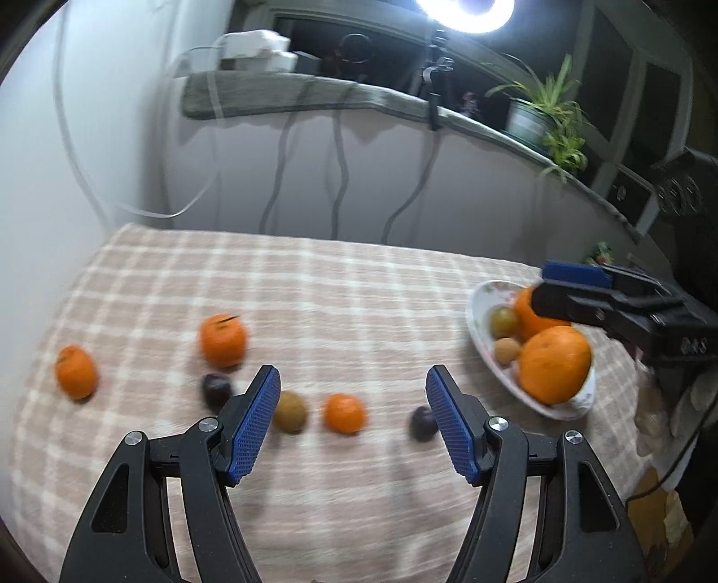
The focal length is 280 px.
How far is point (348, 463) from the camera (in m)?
0.150
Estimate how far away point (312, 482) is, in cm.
13.6
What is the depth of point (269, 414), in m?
0.100
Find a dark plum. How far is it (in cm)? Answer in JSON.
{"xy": [423, 423], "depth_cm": 16.7}
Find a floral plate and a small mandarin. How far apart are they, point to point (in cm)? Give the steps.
Floral plate: pixel (476, 327), depth: about 22.8 cm
Small mandarin: pixel (344, 413), depth: about 15.9 cm
Offset in the image plane: about 12.4 cm
Depth offset = 22.8 - 15.9 = 6.9 cm
Total distance = sqrt(offset in the image plane^2 + depth offset^2) = sqrt(12.4^2 + 6.9^2) = 14.2 cm
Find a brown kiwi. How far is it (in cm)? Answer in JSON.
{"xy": [289, 411], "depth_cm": 15.2}
